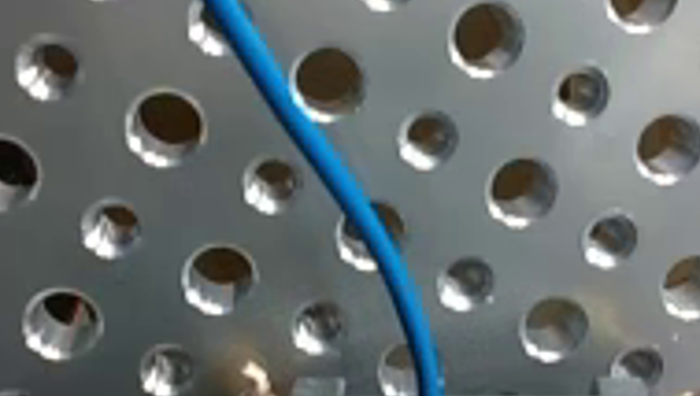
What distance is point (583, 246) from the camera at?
0.15 metres

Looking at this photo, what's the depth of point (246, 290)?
0.14 metres

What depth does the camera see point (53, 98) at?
0.13 metres

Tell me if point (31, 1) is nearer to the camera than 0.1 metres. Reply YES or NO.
NO

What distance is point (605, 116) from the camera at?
0.14 metres

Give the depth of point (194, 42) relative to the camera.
0.13 metres

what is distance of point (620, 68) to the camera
0.14 metres

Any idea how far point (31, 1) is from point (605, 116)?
0.07 metres

